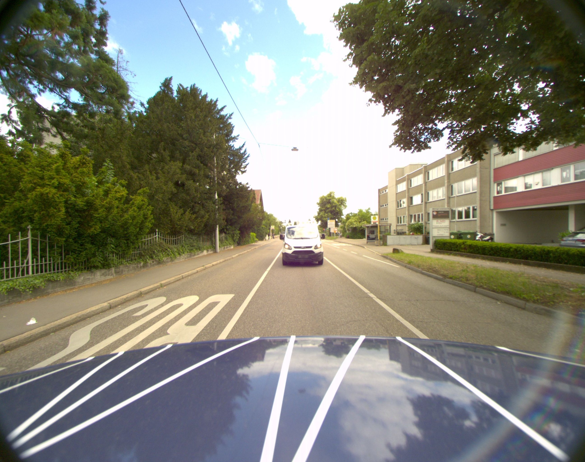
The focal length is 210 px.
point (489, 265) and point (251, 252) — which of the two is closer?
point (489, 265)

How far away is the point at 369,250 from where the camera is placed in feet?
65.4

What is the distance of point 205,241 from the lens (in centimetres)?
1453

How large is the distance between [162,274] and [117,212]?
109 inches

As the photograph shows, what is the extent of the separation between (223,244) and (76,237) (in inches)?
475

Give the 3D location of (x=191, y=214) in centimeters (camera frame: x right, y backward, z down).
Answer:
(-643, -1299, -121)

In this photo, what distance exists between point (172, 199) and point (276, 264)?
7.07 metres

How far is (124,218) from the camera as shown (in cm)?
672

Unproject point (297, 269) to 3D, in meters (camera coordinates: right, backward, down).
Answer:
(0.16, -9.74, 1.71)

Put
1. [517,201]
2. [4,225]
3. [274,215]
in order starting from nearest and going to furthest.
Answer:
1. [4,225]
2. [517,201]
3. [274,215]

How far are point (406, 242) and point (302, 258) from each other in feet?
57.1

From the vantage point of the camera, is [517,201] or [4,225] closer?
[4,225]

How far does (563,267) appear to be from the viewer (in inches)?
306

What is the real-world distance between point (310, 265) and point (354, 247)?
15.0 metres

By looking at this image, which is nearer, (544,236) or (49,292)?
(49,292)

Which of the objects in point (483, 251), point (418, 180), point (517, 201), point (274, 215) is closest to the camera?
point (483, 251)

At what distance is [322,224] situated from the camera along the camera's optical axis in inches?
2604

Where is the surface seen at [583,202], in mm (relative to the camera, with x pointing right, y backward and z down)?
(22116, -15701, -2379)

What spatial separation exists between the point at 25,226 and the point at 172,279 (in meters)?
3.82

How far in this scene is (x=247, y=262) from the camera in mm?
12257

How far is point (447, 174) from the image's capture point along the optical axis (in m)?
27.8

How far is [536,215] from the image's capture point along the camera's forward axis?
22.4m

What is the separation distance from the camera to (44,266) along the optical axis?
526 centimetres
